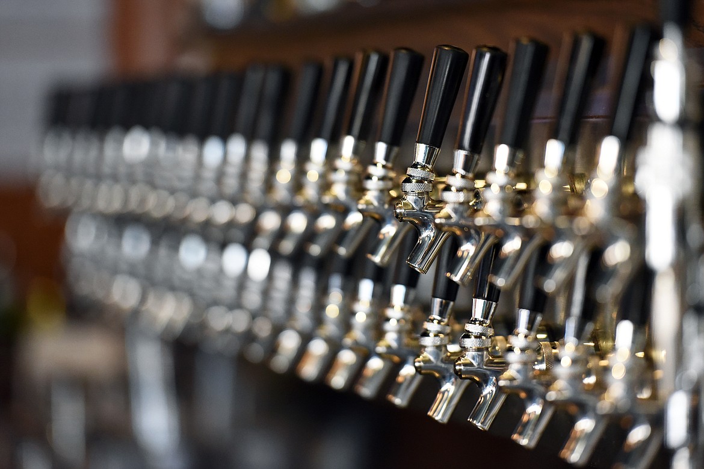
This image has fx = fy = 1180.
Operator: I'm curious how long the tap lever at pixel (521,99) is. Tell me briefly.
Robot: Around 4 in, longest side.
